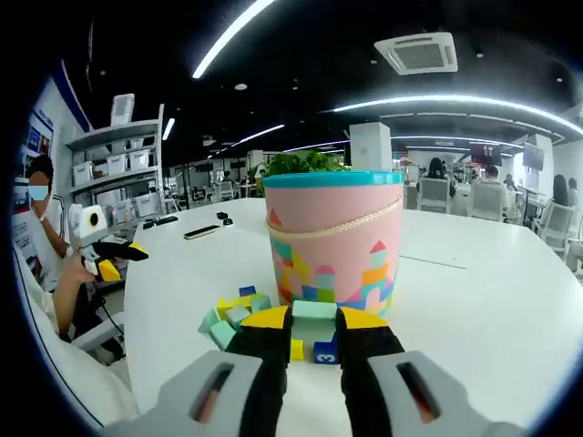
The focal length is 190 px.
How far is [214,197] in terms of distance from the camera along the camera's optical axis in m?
6.096

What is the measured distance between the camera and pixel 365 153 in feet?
16.358

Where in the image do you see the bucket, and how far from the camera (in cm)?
(333,241), 19.2 cm

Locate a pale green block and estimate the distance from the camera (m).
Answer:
(314, 310), 0.115 m

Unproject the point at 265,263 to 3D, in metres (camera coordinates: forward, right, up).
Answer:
(0.449, -0.100, -0.100)

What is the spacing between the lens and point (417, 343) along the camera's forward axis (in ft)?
0.583

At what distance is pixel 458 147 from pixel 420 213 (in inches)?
230.24

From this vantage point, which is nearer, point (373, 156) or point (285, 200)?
point (285, 200)

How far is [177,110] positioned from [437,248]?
15.190 ft

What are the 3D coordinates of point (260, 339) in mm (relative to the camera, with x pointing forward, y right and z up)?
(70, -20, -51)

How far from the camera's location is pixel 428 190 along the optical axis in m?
2.190

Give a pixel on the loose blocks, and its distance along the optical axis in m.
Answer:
(235,317), 0.222 m

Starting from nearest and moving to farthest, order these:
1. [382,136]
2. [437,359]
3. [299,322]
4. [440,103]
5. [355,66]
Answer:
[299,322] < [437,359] < [355,66] < [440,103] < [382,136]

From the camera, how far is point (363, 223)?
18.6cm

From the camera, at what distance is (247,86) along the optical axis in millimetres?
2659

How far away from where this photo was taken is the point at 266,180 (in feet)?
0.746

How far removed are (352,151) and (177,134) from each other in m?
5.040

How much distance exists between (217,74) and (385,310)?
135.21 inches

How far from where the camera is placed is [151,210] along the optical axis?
5.797ft

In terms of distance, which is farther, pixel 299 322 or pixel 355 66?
pixel 355 66
